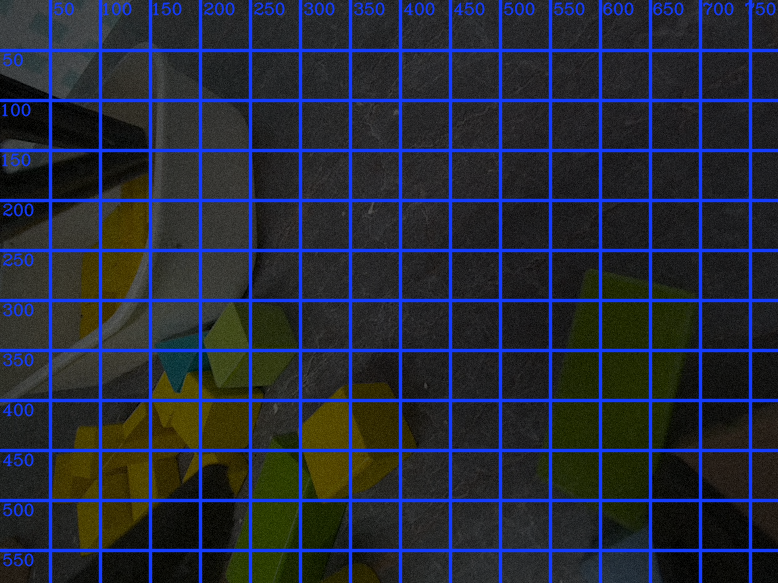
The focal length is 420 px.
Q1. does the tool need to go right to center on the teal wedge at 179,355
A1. No

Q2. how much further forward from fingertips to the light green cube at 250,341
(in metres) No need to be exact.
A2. 0.10 m

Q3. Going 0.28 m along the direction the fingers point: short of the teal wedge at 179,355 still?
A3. No

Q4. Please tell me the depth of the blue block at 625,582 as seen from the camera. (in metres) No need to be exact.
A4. 0.12 m

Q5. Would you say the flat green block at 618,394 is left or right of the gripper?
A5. Right

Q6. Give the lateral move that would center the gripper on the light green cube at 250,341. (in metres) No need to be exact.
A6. Left 0.09 m

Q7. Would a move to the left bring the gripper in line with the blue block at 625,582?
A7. No

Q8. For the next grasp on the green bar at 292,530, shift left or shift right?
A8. Left

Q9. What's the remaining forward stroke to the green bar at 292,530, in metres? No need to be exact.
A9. 0.04 m

